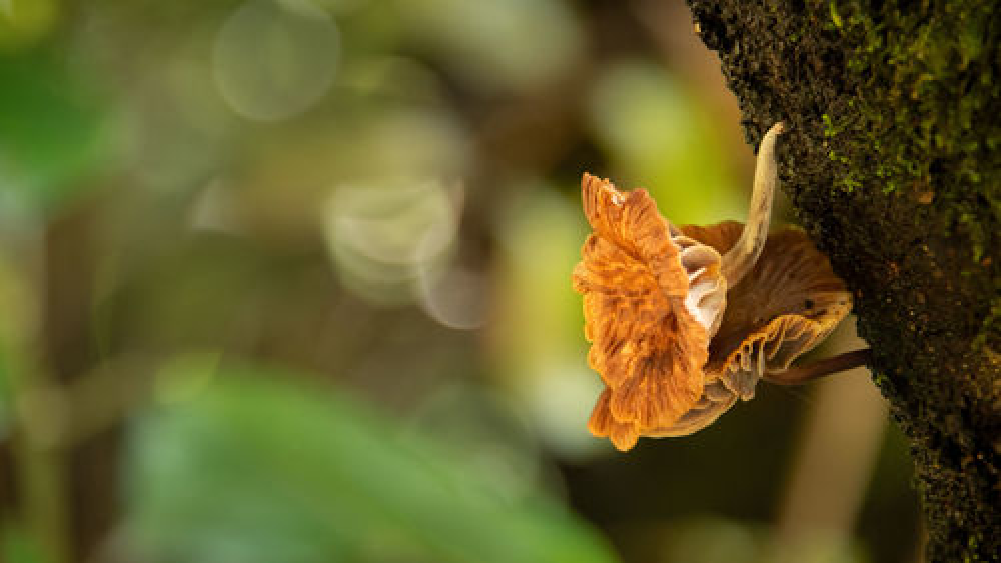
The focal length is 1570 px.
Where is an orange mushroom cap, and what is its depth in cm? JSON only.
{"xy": [643, 311], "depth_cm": 19.1}
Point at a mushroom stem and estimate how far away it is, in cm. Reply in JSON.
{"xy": [755, 213], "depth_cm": 19.0}
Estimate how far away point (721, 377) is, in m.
0.19
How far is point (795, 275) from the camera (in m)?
0.19
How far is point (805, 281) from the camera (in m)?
0.19
